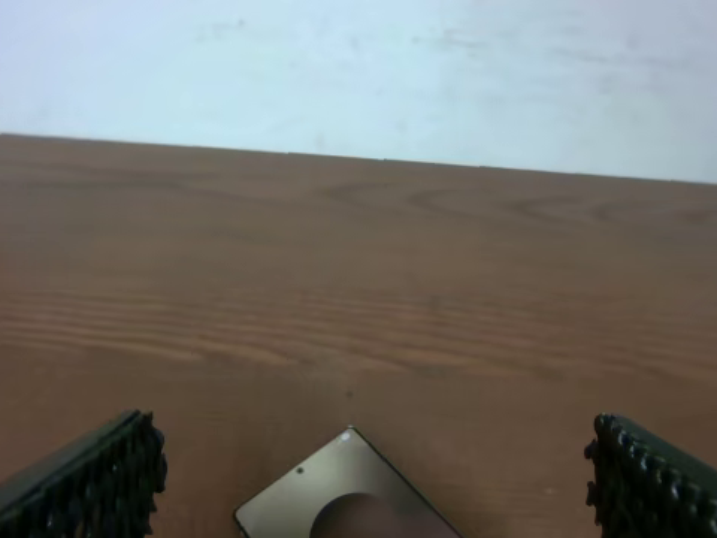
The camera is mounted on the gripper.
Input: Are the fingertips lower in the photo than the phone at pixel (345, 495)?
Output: No
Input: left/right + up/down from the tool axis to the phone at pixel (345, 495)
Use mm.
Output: Left 21mm, then down 135mm
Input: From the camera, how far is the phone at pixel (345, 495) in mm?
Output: Around 242mm
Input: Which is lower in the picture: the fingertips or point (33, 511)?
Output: Point (33, 511)
